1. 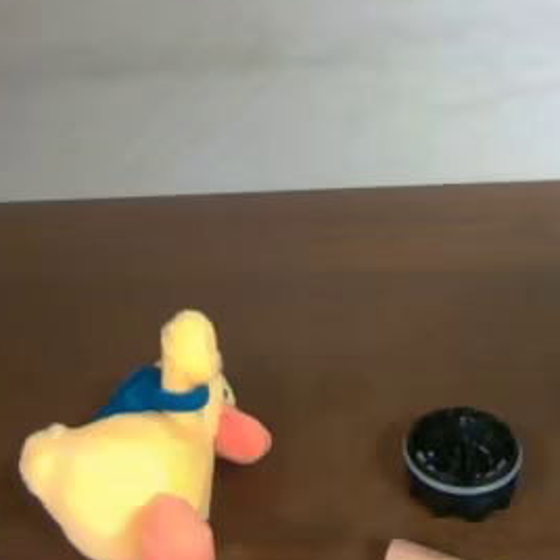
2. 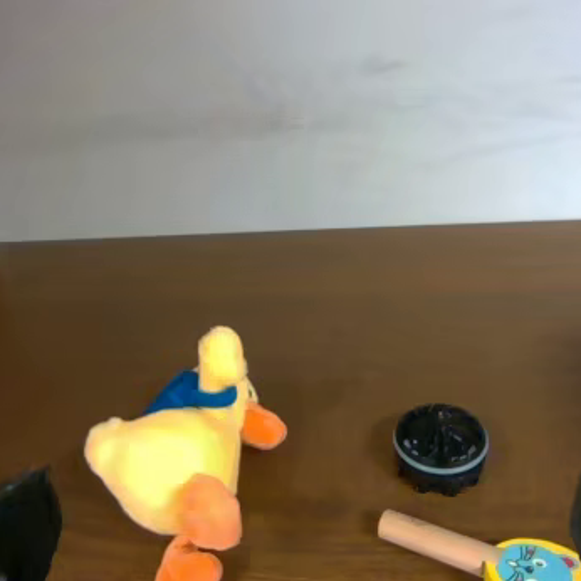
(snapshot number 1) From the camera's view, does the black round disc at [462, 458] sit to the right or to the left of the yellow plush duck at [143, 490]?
right

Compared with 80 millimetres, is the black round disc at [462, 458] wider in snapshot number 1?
no

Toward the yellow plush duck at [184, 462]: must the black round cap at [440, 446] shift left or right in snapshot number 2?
left

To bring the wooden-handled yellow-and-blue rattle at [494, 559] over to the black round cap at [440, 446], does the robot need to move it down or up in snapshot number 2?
up

